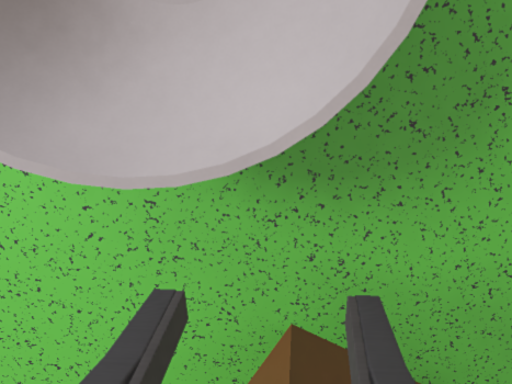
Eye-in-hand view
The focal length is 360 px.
**In the wrist camera image, what side-to-side and up-down translation aligns the tool tip with the point at (145, 57)? In cm, please.**
left 4.1 / up 6.1

**How far off are the gripper fingertips from the point at (0, 302)? In cm, please. Leave out the unit.**
14.1

**From the camera, how far is the point at (145, 57)? In cm, please. Leave out the unit.**
11.4

